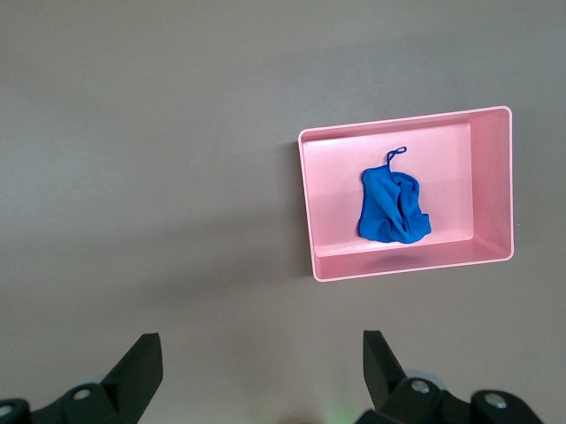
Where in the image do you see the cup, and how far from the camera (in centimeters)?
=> I'd need a view that shows the cup, and this one doesn't.
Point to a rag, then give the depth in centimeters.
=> (394, 207), 56.2 cm
